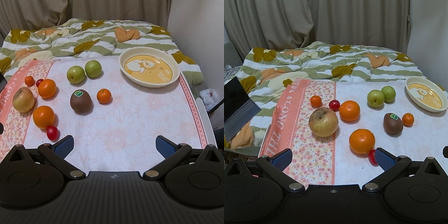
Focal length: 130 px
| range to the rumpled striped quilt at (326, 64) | 93.9 centimeters. |
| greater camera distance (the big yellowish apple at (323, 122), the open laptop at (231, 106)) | The open laptop. |
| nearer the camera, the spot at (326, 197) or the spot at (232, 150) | The spot at (326, 197). |
